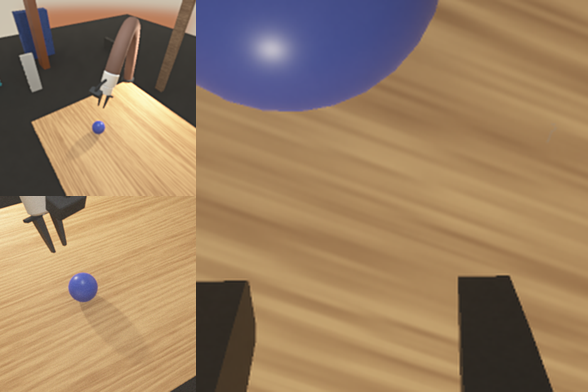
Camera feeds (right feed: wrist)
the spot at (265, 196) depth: 25.7 centimetres
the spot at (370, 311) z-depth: 26.6 centimetres
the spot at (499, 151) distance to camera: 25.6 centimetres
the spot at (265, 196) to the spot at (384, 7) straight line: 8.7 centimetres
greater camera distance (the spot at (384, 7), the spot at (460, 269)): the spot at (460, 269)
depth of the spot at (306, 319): 26.6 centimetres
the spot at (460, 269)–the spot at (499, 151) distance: 3.5 centimetres
